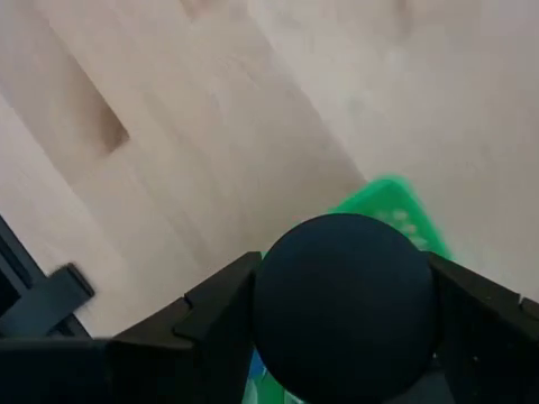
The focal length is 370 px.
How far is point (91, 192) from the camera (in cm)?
22.2
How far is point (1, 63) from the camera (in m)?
0.216
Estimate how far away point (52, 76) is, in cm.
21.6
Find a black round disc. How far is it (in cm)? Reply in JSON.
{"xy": [343, 293], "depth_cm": 8.1}
